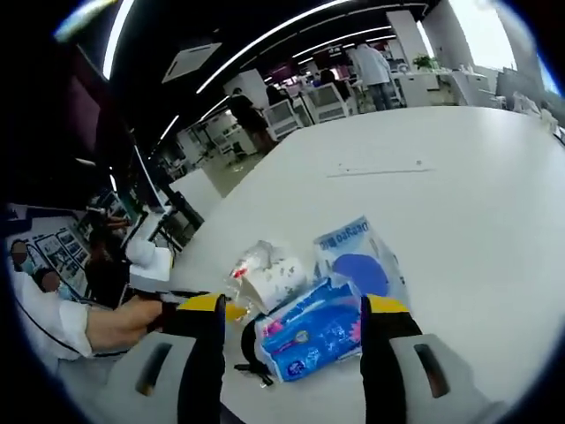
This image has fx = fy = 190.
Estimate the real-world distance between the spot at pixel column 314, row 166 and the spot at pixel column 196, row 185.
About 69.7 in, straight-line.
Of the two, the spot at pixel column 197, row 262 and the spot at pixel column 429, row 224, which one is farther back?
Farther: the spot at pixel column 197, row 262
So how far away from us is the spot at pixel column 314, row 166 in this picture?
23.5 in, roughly.
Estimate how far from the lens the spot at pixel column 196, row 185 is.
It's about 76.0 in away.
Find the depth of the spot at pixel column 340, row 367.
6.7 in from the camera.
